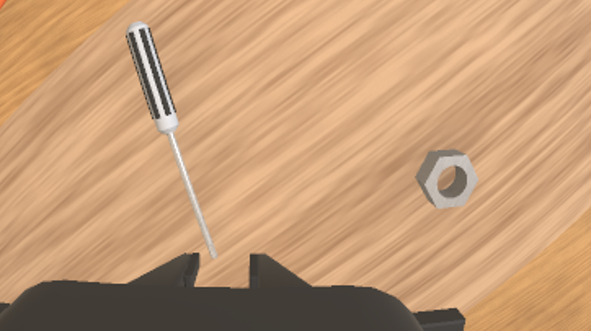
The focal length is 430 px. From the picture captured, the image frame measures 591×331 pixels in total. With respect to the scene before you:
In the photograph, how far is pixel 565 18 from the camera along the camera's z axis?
247 mm

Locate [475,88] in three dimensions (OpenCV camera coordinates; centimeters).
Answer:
(11.4, -4.7, 25.4)

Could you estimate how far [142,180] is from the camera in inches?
9.85

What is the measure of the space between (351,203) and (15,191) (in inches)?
8.70

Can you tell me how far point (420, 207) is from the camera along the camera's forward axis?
270 mm

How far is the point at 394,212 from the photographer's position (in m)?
0.269

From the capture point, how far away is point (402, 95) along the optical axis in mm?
251

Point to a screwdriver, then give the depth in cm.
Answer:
(162, 106), 22.8 cm

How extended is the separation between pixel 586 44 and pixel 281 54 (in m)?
0.219

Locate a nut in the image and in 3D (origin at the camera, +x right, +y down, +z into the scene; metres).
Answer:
(459, 183), at (0.103, 0.012, 0.259)

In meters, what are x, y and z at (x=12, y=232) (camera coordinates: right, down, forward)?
(-0.194, 0.048, 0.251)

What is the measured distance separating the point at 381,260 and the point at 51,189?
22.0cm

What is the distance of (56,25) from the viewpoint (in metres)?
0.222

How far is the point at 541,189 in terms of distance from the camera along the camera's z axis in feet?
0.906

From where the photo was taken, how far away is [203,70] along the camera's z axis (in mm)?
238
